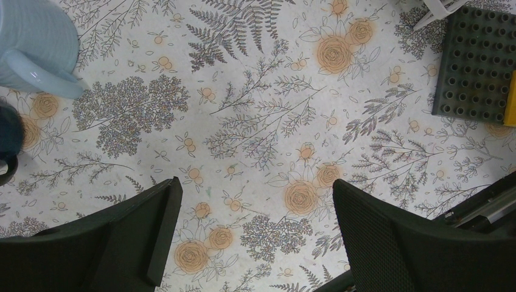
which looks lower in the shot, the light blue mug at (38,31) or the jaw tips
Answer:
the jaw tips
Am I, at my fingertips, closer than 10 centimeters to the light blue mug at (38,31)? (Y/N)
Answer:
N
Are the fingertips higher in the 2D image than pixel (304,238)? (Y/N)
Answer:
Y
